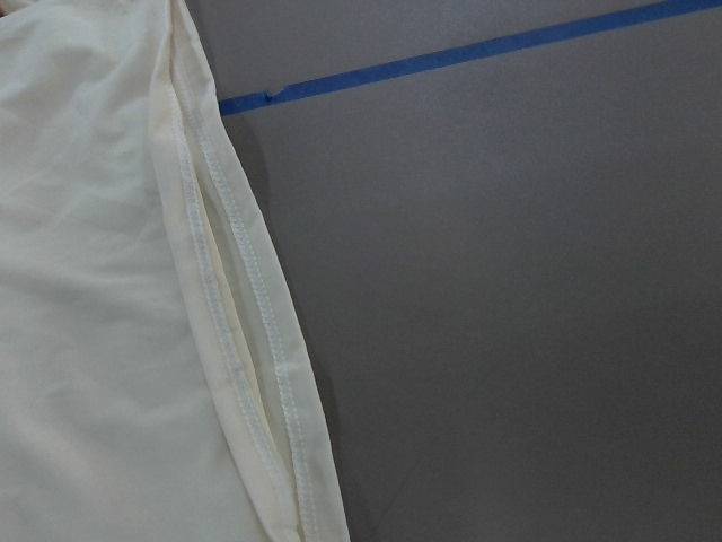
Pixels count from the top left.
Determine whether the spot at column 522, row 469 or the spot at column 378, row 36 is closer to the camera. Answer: spot at column 522, row 469
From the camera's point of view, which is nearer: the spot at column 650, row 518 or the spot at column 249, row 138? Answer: spot at column 650, row 518
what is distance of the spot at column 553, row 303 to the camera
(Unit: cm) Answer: 27.0
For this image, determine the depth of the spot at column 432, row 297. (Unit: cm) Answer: 27.7
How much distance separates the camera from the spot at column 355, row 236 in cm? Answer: 28.7
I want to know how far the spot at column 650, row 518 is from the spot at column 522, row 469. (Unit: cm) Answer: 6.2
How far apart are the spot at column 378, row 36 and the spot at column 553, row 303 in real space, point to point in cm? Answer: 18.2
